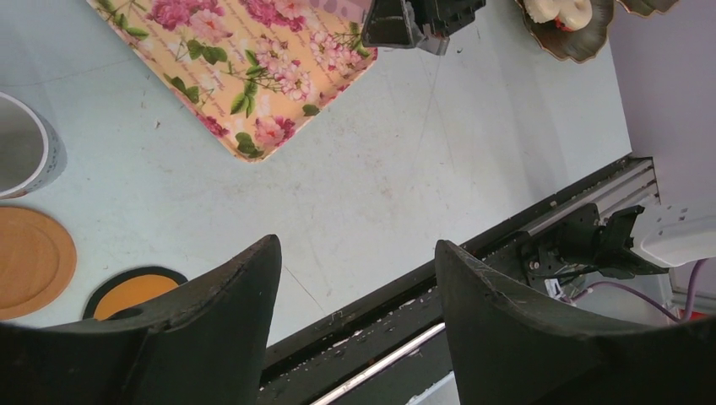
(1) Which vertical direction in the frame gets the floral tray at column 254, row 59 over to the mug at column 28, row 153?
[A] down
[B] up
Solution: [A]
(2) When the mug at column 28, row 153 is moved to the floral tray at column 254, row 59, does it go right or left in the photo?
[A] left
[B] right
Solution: [B]
